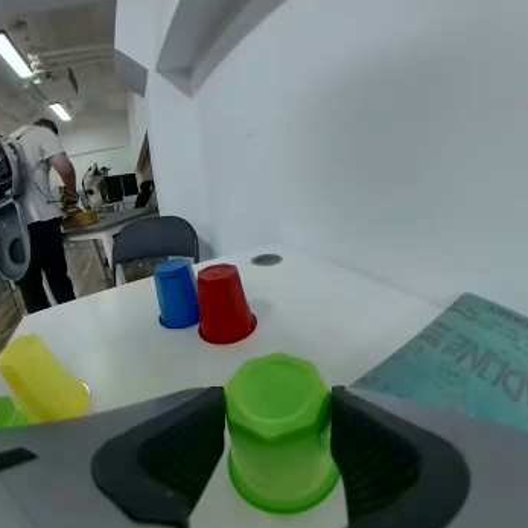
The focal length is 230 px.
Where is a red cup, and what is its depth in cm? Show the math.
Position in the image: (229, 318)
Edge pixels: (200, 303), (247, 303)
Span in the image = 247 - 200 = 47 px
Physical span ≈ 5.3 cm
Distance = focal length * physical span / span in the image = 230 * 5.3 / 47 = 25.9 cm
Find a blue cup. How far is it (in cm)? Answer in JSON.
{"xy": [174, 276], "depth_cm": 26.7}
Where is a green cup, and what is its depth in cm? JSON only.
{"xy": [279, 400], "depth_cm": 9.1}
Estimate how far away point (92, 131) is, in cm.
351.0
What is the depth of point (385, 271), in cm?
35.9
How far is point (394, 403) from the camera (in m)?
0.07
